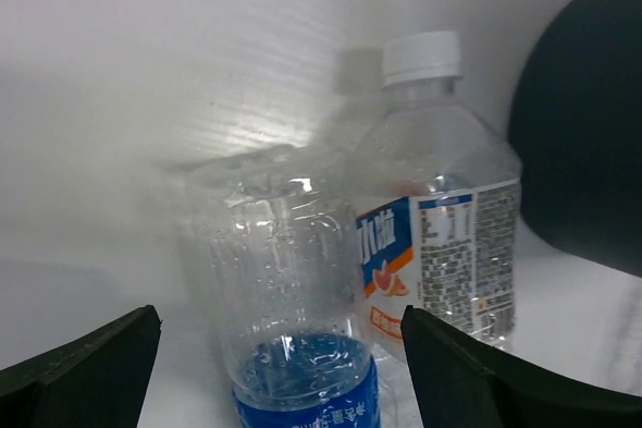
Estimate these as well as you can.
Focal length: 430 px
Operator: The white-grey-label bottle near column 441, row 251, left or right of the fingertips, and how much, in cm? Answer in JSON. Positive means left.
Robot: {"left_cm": -6.1}
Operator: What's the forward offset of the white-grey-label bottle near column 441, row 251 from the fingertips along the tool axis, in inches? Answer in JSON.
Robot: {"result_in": 1.0}
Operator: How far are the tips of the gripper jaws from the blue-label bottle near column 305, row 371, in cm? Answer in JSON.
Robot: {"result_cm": 4.0}
